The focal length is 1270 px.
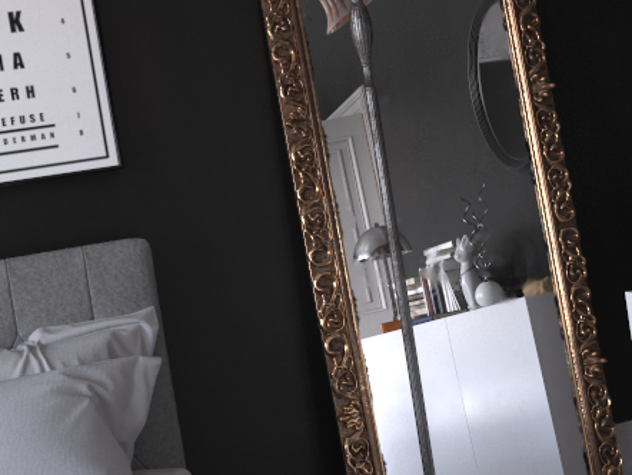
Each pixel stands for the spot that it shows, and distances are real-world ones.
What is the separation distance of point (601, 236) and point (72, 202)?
6.20 ft

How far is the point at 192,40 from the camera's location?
4173 mm

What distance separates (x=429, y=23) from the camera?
4.34m

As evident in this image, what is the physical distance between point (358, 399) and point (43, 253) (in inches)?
43.7

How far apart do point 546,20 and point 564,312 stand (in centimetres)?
105

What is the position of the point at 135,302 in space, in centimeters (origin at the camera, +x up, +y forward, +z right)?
(-20, 398, -56)

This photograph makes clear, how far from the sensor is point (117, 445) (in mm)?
3498

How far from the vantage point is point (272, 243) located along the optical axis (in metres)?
4.26

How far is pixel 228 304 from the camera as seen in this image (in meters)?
4.22

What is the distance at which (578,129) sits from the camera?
4.56 m

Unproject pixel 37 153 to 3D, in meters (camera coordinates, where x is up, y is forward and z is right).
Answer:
(0.26, 4.00, -0.86)

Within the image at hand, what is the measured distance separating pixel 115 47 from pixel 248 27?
44 cm

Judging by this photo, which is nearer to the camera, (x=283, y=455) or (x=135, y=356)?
(x=135, y=356)

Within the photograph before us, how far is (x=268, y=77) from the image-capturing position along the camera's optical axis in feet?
13.9

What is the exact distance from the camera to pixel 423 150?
169 inches

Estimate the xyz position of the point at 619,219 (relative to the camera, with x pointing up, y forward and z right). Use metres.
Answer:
(0.07, 4.61, 1.12)

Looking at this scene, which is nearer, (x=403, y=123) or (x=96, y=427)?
(x=96, y=427)

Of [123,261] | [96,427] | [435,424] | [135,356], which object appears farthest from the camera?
[435,424]

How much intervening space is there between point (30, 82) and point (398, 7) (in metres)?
1.25

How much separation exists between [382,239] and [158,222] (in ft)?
2.44

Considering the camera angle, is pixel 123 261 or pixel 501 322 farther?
pixel 501 322

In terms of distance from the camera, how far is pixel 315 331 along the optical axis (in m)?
4.30

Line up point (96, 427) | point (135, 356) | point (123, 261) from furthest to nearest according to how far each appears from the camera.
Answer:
1. point (123, 261)
2. point (135, 356)
3. point (96, 427)
